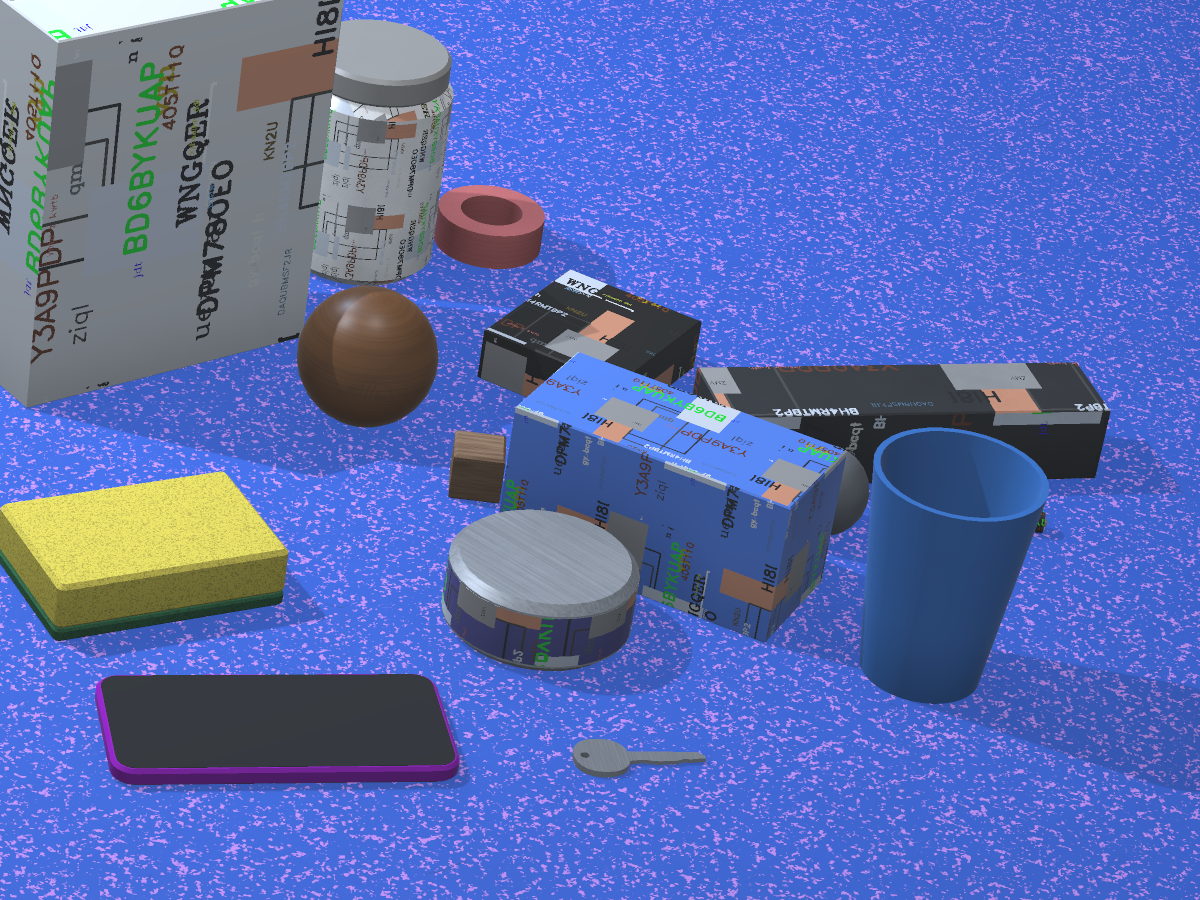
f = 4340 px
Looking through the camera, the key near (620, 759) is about 1.84 m away.
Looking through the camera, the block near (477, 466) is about 2.00 m away.
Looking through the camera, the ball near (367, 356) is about 2.01 m away.
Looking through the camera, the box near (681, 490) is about 1.93 m away.
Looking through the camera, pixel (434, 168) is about 2.15 m away.
